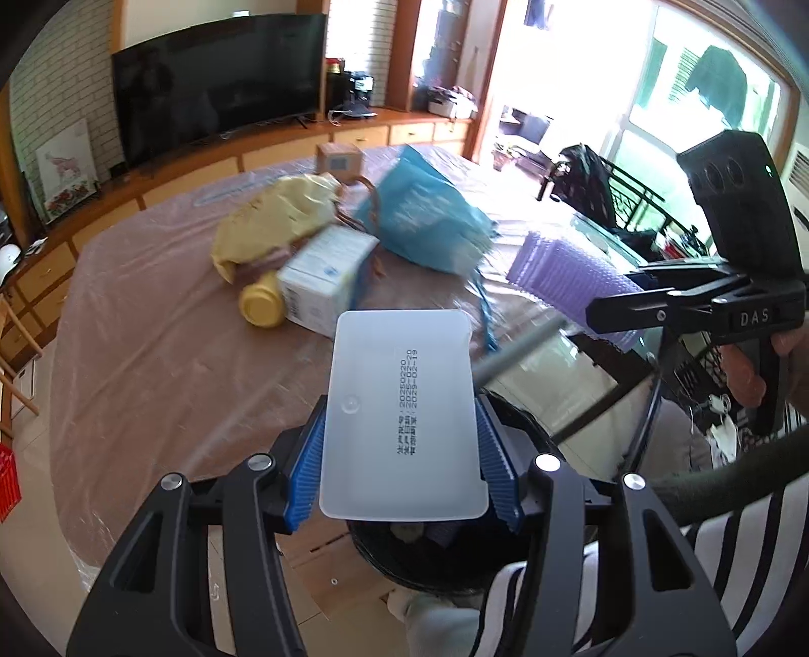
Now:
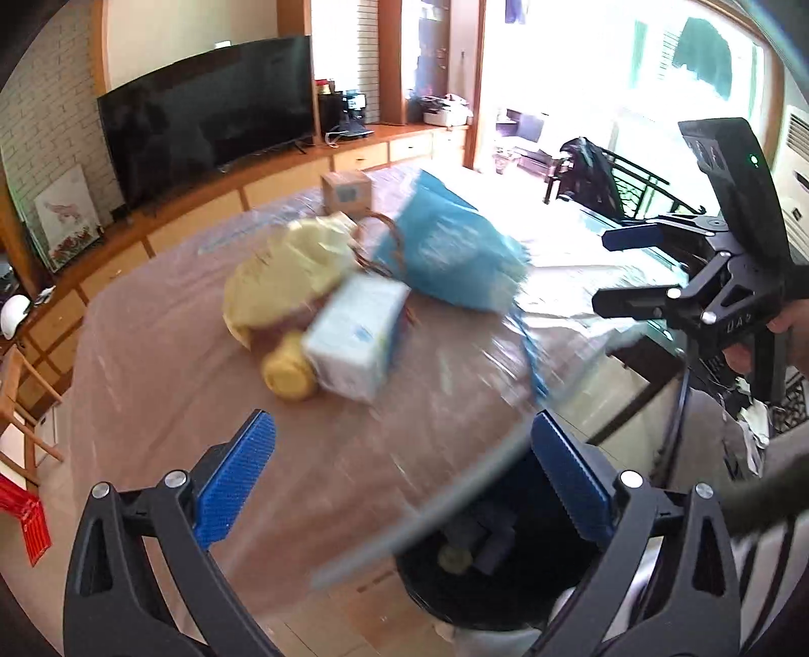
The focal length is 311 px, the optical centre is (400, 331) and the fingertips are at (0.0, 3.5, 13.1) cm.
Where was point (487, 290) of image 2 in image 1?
[450, 253]
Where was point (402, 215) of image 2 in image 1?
[383, 182]
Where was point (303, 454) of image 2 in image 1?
[265, 377]
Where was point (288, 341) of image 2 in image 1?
[266, 276]
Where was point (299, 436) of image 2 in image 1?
[264, 361]
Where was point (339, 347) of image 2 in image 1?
[309, 280]
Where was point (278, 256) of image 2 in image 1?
[267, 202]
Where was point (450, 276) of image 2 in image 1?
[419, 238]
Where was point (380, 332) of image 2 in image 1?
[347, 272]
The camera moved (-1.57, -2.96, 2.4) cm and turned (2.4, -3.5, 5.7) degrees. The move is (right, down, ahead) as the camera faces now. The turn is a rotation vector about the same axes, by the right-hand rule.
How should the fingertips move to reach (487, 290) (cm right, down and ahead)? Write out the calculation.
In image 1: (450, 253)
Lens distortion: small
With the camera's turn undone = (450, 253) rotated by (-2.4, 3.5, -5.7) degrees = (462, 260)
Shift in y = 260 - 290 = -30 px
Pixels from centre = 260 - 331 = -71 px
Depth = (focal length * move down - pixels from centre * move ahead) / shift = (311 * (-2.96) - (-71) * 2.4) / (-30) = (-920.56 - (-170.4)) / (-30) = -750.16 / (-30) = 25.0 cm
Right of the camera ≈ 7.2 cm
Down from the camera ≈ -3.4 cm
From the fingertips = (right, down, depth) - fingertips = (7.2, -3.4, 25.0) - (0.0, 3.5, 13.1) = (7.2, -6.9, 11.9) cm
Between the fingers? no
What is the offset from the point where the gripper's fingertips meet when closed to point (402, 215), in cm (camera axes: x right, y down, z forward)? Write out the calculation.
In image 1: (383, 182)
Lens distortion: too large to triangulate
Depth ≈ 26.4 cm
Right of the camera ≈ 0.2 cm
Down from the camera ≈ -10.4 cm
From the fingertips = (right, down, depth) - fingertips = (0.2, -10.4, 26.4) - (0.0, 3.5, 13.1) = (0.2, -13.9, 13.3) cm
Between the fingers? no
